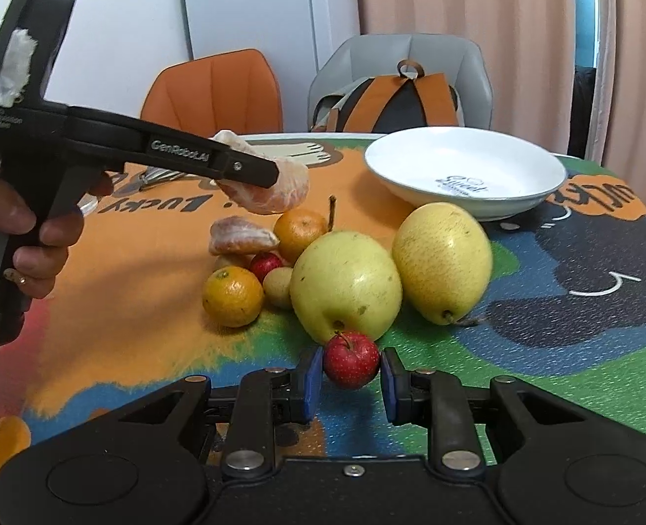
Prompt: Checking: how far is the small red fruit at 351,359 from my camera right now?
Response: around 13 centimeters

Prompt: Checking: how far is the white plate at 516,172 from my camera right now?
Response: around 35 centimeters

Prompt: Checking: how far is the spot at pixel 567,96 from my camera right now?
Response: around 115 centimeters

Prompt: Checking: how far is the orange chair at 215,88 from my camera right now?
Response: around 108 centimeters

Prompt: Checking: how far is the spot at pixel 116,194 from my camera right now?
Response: around 48 centimeters

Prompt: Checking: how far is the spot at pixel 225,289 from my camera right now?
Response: around 22 centimeters

